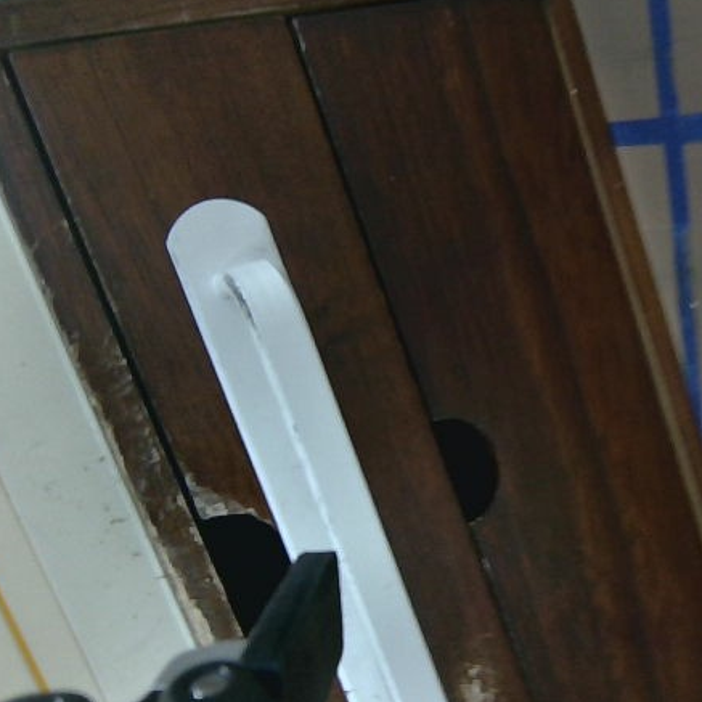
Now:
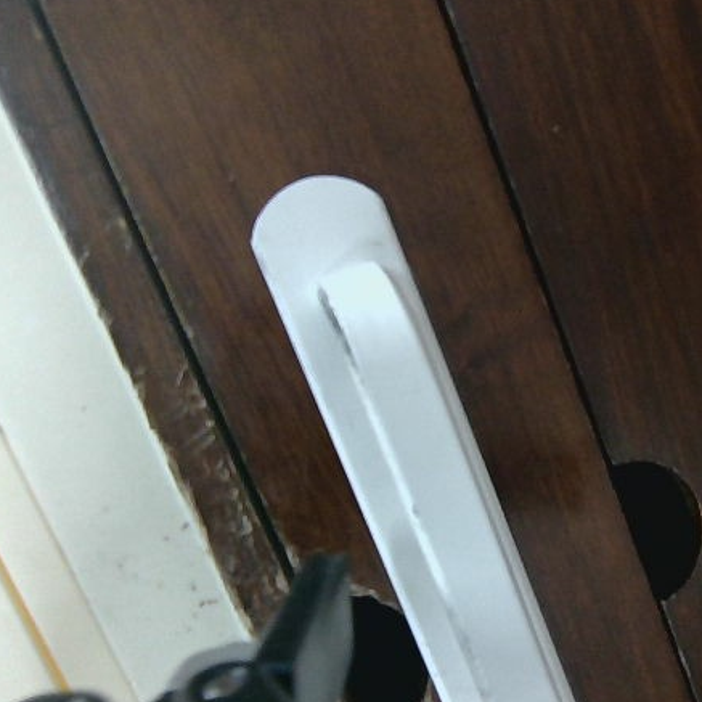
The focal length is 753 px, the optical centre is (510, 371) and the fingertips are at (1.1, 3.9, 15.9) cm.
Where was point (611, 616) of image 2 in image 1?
[433, 532]
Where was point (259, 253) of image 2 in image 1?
[172, 251]
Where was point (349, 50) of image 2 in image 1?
[242, 112]
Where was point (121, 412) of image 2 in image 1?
[53, 367]
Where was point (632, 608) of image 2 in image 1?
[449, 527]
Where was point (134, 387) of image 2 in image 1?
[68, 348]
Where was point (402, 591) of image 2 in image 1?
[279, 515]
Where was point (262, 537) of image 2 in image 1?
[167, 465]
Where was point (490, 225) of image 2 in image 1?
[344, 243]
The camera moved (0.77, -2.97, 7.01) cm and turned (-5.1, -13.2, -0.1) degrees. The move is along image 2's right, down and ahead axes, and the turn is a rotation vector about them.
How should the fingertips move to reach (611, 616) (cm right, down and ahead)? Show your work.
Same point in image 1: (433, 532)
Lens distortion: small
With the camera's turn undone = (433, 532) rotated by (5.1, 13.2, 0.1) degrees = (607, 463)
Disparity in y = 463 − 616 = -153 px
Pixels from centre = 463 − 371 = 92 px
Depth = (focal length × move down − pixels from centre × move ahead) / disparity = (753 × (-2.97) − 92 × 7.01) / (-153) = (-2236.41 − 644.92) / (-153) = -2881.33 / (-153) = 18.8 cm
Right of the camera = (x − centre x) × depth / focal length = (611 − 510) × 18.8 / 753 = 2.5 cm
Down from the camera = (y − centre y) × depth / focal length = (616 − 371) × 18.8 / 753 = 6.1 cm
Offset = (right, down, depth) − fingertips = (2.5, 6.1, 18.8) − (1.1, 3.9, 15.9) = (1.4, 2.2, 2.9) cm
Would closing now pinch that exact spot? no
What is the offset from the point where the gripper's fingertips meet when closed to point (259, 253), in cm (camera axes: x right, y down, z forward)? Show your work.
Same point in image 1: (172, 251)
Lens distortion: small
With the camera's turn undone = (172, 251) rotated by (5.1, 13.2, 0.1) degrees = (360, 192)
Disparity in x = 360 − 259 = 101 px
Pixels from centre = 360 − 510 = -150 px
Depth = (focal length × move right − pixels from centre × move ahead) / disparity = (753 × 0.77 − (-150) × 7.01) / 101 = (579.81 − (-1051.5)) / 101 = 1631.31 / 101 = 16.2 cm
Right of the camera = (x − centre x) × depth / focal length = (259 − 510) × 16.2 / 753 = -5.4 cm
Down from the camera = (y − centre y) × depth / focal length = (253 − 371) × 16.2 / 753 = -2.5 cm
Offset = (right, down, depth) − fingertips = (-5.4, -2.5, 16.2) − (1.1, 3.9, 15.9) = (-6.5, -6.4, 0.3) cm
Would closing now pinch that exact spot? no
